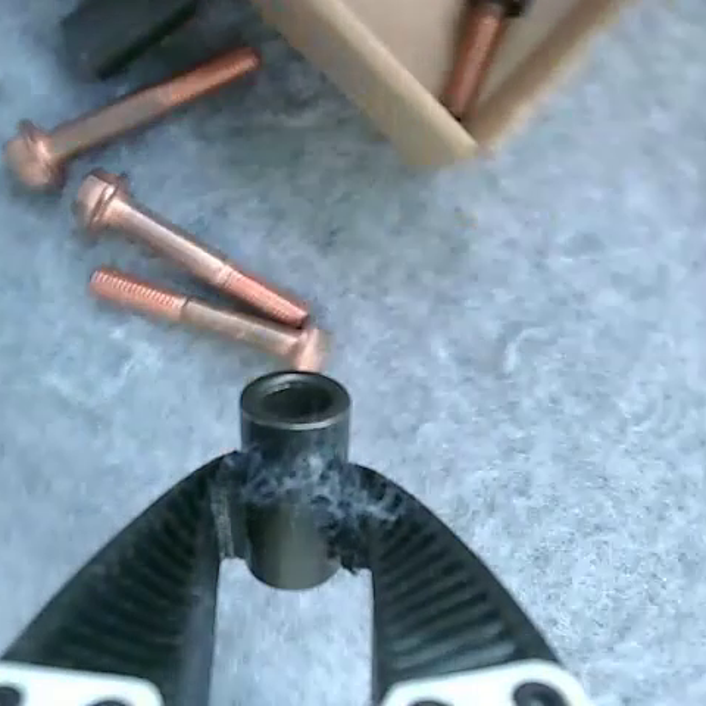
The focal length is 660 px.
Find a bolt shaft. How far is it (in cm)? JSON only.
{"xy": [147, 103], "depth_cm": 18.6}
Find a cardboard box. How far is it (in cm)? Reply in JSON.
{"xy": [383, 50], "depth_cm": 14.5}
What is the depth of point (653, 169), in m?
0.203
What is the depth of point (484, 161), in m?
0.200
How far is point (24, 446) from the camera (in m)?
0.209
